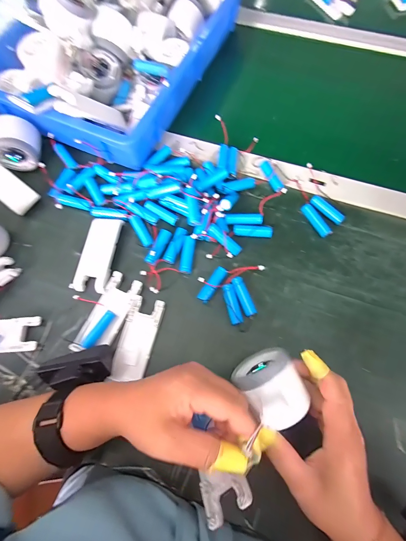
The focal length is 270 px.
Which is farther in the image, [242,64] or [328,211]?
[242,64]

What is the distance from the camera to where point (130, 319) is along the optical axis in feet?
1.102

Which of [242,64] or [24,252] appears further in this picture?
[242,64]

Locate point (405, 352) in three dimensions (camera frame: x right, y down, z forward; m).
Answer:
(0.233, 0.094, 0.311)

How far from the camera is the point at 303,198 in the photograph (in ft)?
1.297

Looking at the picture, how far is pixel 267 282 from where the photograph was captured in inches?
13.93

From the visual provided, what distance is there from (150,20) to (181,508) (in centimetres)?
63.3

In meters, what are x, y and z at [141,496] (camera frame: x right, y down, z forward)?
(-0.057, 0.208, 0.248)

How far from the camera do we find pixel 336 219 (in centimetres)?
37.3

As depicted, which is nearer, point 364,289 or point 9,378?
point 9,378

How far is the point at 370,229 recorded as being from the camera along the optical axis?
0.381 m

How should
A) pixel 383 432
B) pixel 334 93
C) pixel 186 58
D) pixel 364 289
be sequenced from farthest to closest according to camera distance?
1. pixel 334 93
2. pixel 186 58
3. pixel 364 289
4. pixel 383 432

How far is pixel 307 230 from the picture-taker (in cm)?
37.8

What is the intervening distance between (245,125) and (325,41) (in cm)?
20.0

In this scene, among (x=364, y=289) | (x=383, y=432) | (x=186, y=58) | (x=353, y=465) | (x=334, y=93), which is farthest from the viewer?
(x=334, y=93)

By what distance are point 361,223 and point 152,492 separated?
0.408 meters

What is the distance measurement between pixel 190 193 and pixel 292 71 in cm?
41.1

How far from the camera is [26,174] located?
42.9 cm

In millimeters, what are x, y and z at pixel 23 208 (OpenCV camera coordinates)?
(-250, -86, 377)

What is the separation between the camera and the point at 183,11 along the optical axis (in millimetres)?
441

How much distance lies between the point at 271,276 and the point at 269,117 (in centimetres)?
43.3

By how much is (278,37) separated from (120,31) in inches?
12.31

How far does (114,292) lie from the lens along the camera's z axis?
34.4cm
